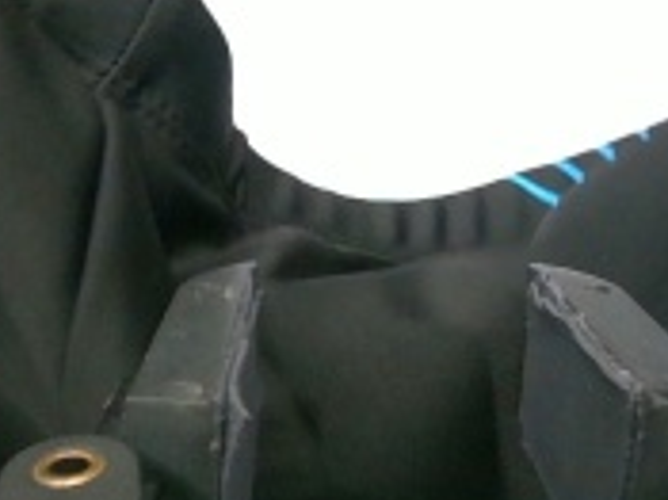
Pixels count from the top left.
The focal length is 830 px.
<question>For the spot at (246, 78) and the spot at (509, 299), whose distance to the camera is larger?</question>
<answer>the spot at (246, 78)</answer>
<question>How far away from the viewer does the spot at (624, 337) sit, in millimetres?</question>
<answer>about 85 millimetres</answer>
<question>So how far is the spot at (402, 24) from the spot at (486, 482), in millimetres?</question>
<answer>about 182 millimetres</answer>
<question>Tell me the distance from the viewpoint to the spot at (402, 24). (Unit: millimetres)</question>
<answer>about 288 millimetres</answer>
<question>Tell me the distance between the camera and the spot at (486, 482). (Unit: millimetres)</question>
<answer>about 152 millimetres</answer>
